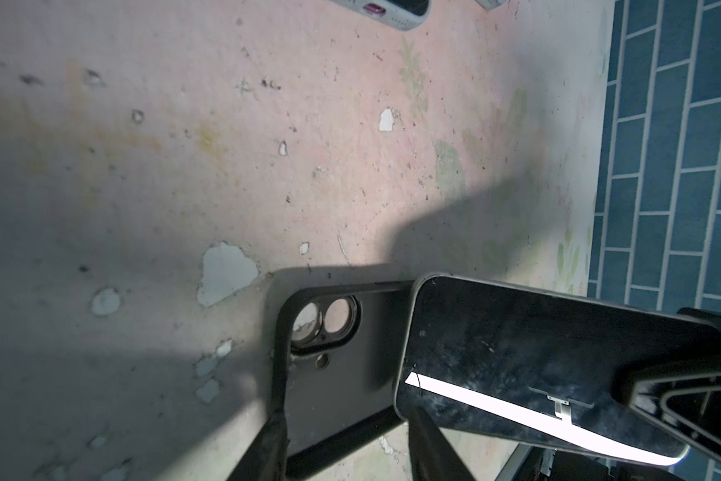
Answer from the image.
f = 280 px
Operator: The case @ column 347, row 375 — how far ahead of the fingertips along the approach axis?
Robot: I'd say 3.2 centimetres.
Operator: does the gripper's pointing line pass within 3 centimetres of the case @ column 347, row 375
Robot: Yes
